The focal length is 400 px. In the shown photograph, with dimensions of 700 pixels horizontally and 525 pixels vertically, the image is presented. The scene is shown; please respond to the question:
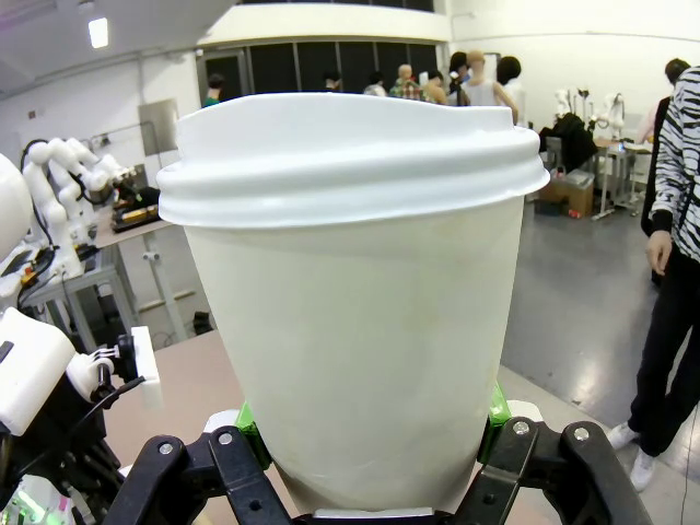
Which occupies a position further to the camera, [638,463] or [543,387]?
[543,387]

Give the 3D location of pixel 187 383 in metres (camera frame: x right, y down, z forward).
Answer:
(-0.335, 0.231, 0.749)

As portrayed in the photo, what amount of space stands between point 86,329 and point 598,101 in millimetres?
6335

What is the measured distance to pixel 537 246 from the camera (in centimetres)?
331.4

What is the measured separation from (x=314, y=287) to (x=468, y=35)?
7669mm

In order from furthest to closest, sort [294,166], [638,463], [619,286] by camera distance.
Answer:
[619,286] > [638,463] > [294,166]

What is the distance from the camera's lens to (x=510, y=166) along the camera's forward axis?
0.061 m

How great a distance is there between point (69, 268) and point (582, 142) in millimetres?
4578

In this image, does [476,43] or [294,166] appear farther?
[476,43]

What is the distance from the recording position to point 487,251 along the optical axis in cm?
6.6

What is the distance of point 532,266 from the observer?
2.969 m

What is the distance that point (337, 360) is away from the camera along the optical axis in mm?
69

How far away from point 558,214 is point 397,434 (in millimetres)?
4619

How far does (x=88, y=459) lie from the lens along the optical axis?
0.218 metres

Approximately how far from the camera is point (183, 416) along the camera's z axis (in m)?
0.662

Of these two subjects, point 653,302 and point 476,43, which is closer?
point 653,302

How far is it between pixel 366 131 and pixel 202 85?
6.684 m

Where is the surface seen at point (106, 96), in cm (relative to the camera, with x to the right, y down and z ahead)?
(-370.6, -264.5, 483.1)

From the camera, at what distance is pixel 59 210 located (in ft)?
5.401

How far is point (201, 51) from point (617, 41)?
622.7 centimetres

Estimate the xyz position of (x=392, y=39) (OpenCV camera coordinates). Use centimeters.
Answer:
(73.6, -409.9, 621.6)

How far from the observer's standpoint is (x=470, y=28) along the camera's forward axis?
5.988 m

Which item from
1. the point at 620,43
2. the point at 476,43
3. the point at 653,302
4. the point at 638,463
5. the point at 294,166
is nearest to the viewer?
the point at 294,166
